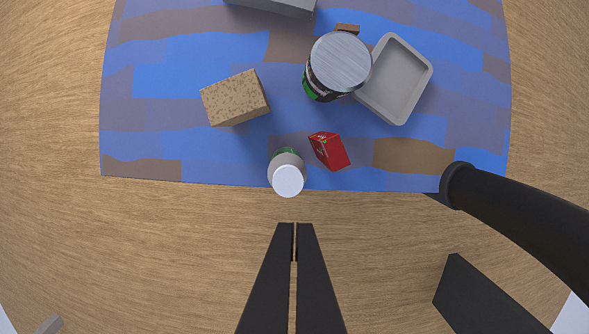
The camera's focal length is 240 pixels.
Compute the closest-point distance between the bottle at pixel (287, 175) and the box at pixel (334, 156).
About 2 centimetres
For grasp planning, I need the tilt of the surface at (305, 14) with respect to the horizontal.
About 90°
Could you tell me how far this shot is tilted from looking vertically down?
About 10°
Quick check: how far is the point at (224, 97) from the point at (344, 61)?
About 13 centimetres
